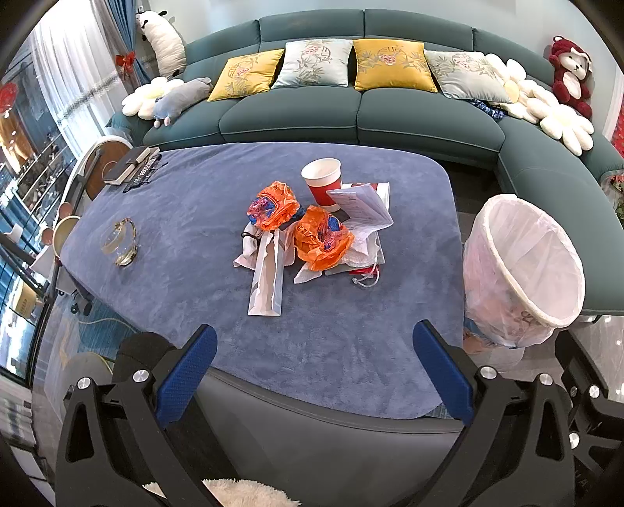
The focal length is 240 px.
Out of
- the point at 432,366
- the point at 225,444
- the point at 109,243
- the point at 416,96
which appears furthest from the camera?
the point at 416,96

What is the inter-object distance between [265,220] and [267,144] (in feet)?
1.235

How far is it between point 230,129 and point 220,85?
0.435 metres

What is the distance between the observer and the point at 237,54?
1.202 metres

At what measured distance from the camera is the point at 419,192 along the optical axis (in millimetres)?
471

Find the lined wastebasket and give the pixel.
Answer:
(522, 268)

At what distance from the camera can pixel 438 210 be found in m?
0.437

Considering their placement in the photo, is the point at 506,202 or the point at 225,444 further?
the point at 506,202

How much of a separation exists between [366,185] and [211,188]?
1.370ft

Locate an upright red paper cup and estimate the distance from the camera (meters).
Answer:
[323,181], 0.395 meters

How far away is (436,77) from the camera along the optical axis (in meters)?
0.897

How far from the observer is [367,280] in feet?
1.205

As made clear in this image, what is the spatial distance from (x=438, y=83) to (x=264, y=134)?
3.168ft

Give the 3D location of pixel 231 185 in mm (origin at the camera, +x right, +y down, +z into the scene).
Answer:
(-202, -167, 557)

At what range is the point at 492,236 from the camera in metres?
0.388

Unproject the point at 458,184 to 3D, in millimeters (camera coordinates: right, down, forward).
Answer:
(790, -372, 1095)

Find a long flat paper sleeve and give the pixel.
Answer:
[267, 280]

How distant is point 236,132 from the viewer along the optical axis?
107.4 centimetres

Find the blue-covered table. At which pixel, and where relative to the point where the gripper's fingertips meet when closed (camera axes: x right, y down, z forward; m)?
[187, 218], offset (-0.297, -0.117, 0.379)

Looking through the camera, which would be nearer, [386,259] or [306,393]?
[306,393]

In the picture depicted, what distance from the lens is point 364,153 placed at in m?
0.575
